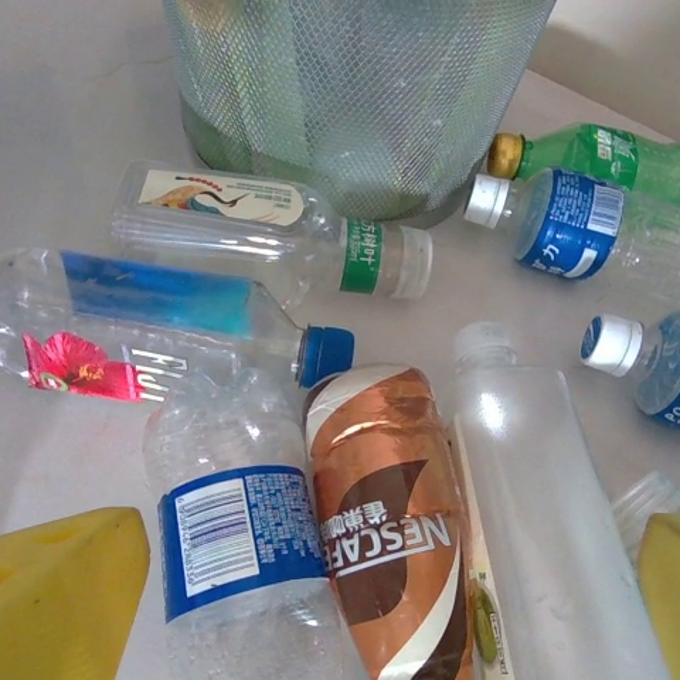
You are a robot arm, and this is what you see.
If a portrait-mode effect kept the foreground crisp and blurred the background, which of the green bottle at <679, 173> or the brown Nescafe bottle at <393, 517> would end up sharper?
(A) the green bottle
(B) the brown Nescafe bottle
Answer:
B
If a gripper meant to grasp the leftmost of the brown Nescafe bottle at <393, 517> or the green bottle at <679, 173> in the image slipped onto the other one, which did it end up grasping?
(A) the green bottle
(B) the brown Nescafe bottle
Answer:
A
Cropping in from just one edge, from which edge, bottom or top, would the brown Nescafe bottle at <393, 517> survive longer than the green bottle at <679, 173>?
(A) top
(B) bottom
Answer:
A
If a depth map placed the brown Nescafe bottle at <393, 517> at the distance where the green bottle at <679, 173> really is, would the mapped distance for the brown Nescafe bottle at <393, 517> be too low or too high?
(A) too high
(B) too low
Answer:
A
